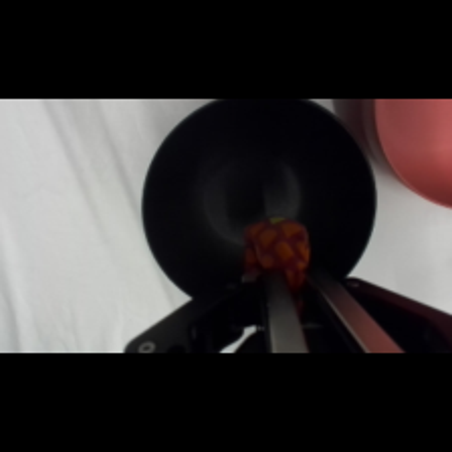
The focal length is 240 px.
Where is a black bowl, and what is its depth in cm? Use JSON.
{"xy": [216, 192], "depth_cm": 23.9}
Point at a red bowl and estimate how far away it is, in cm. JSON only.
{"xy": [416, 142], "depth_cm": 21.7}
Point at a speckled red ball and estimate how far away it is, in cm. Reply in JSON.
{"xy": [277, 249], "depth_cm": 12.3}
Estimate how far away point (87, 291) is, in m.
0.281
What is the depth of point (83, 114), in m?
0.225
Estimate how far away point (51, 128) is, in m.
0.230
